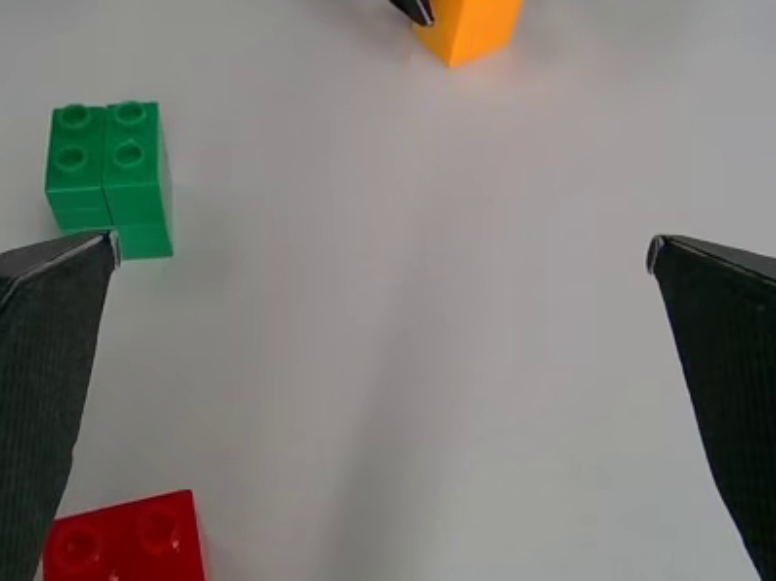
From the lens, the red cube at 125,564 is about 15 cm away.
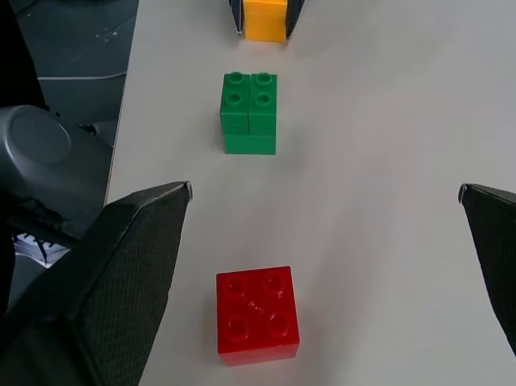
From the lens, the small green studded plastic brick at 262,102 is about 21 cm away.
